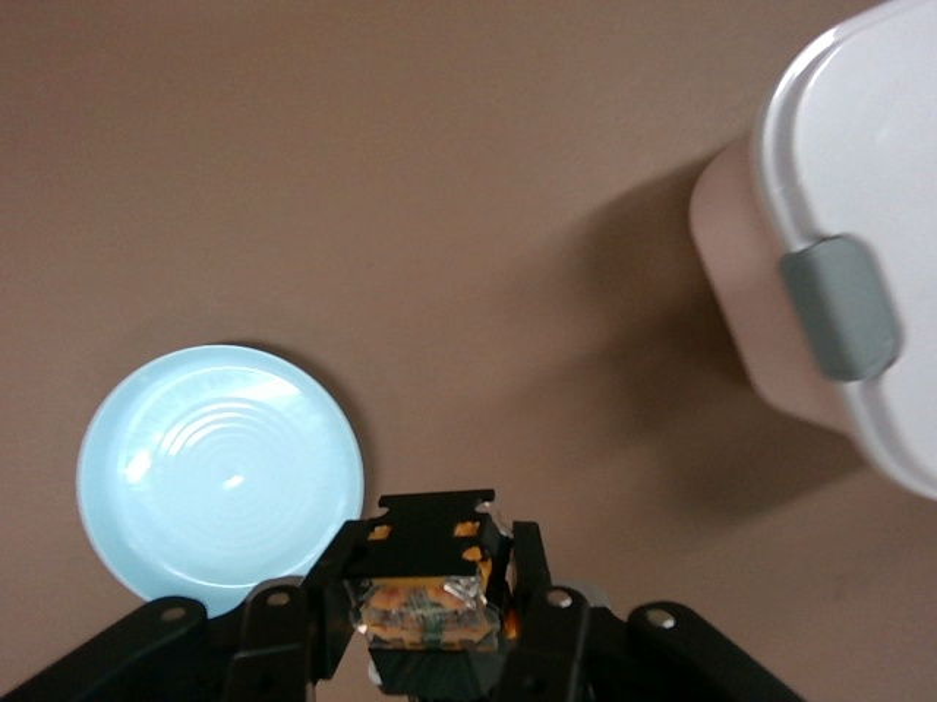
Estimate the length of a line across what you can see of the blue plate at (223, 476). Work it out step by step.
Real size ~ 18.3 cm
Opposite edges: (88, 534), (341, 413)
Size in the image = sqrt((341 - 88)**2 + (534 - 413)**2) = 280 px
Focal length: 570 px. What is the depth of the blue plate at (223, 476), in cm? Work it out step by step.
Depth = focal length * real size / size in the image = 570 * 18.3 / 280 = 37.3 cm
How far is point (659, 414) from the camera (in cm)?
40.9
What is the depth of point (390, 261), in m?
0.39
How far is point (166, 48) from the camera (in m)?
0.38
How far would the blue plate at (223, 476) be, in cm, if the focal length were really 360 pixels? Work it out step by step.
Depth = focal length * real size / size in the image = 360 * 18.3 / 280 = 23.5 cm
